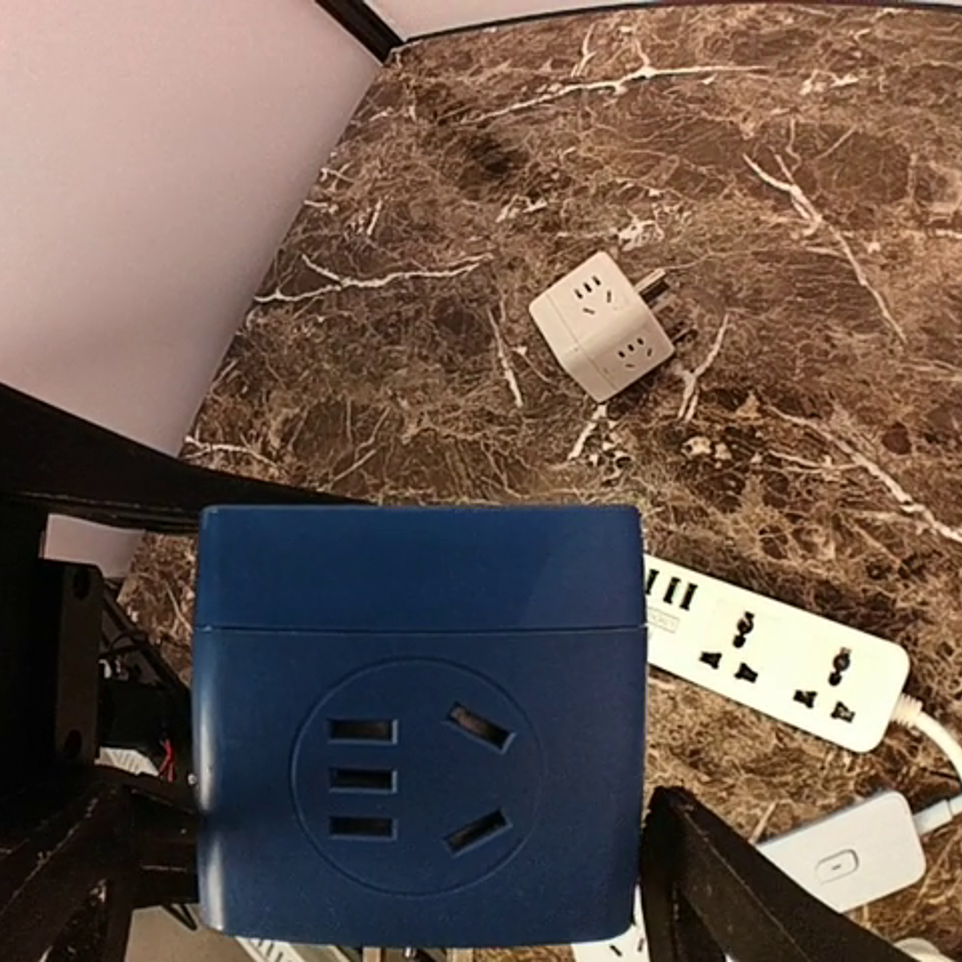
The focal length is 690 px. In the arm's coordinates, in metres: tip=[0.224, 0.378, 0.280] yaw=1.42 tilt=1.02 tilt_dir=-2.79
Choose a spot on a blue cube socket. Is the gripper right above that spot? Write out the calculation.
Blue cube socket: at (421, 676)
Going straight down, the gripper lands at: (390, 831)
Gap right in the image ≈ 0.017 m
Gap up in the image ≈ 0.022 m
Image right, in the arm's axes = (cos(yaw), sin(yaw)) = (cos(1.42), sin(1.42)) = (0.150, 0.989)
Image up, in the arm's axes = (-sin(yaw), cos(yaw)) = (-0.989, 0.150)
Move = gap right * image right + gap up * image up = 0.017 * (0.150, 0.989) + 0.022 * (-0.989, 0.150) = (-0.019, 0.020) m
Target = tip + move = (0.224, 0.378) + (-0.019, 0.020) = (0.205, 0.398) m
Length of the move = sqrt((-0.019)^2 + 0.020^2) = 0.028 m
Lined up (within 0.02 m)? 0.028 >= 0.02, so no
